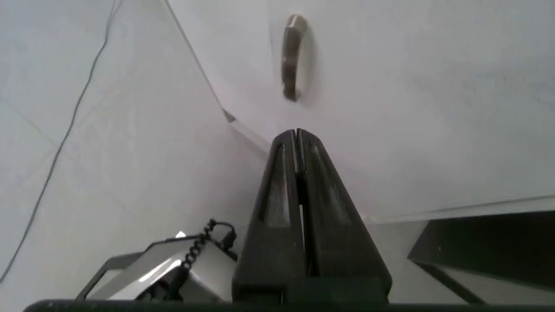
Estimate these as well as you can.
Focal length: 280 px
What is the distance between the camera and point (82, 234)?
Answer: 103.5 cm
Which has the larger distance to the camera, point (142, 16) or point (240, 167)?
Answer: point (142, 16)
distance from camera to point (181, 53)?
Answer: 113.7 cm
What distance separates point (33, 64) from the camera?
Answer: 121.4 cm
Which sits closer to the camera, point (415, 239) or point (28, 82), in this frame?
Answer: point (415, 239)
